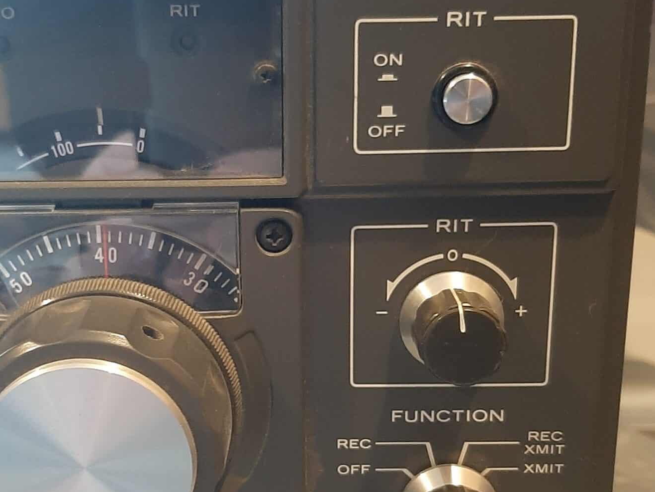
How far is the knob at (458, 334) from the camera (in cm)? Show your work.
Endpoints: (452, 270), (452, 383)
True span ≈ 2.3 cm
Span in pixels = 383 - 270 = 113 px
Focal length ≈ 960 px
Distance from the camera = focal length × true span / span in pixels = 960 × 2.3 / 113 = 19.5 cm
